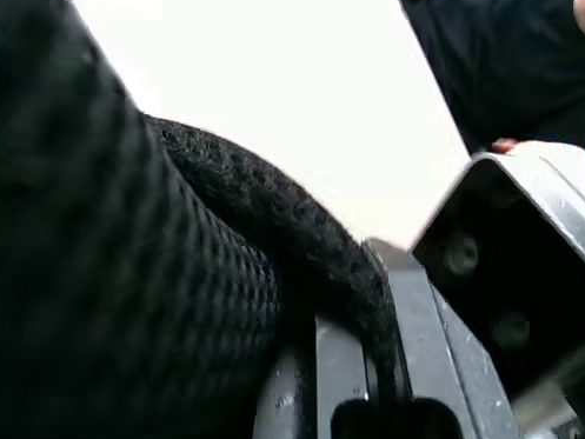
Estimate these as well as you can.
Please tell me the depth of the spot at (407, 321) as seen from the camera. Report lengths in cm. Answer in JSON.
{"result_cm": 6}
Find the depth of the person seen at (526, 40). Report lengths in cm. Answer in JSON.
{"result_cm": 83}
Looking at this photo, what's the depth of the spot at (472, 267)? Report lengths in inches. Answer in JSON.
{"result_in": 4}
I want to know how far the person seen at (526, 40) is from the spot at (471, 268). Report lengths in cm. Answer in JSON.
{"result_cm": 89}
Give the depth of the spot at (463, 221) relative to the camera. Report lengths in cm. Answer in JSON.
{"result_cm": 11}
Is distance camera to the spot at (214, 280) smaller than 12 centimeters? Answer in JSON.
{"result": true}
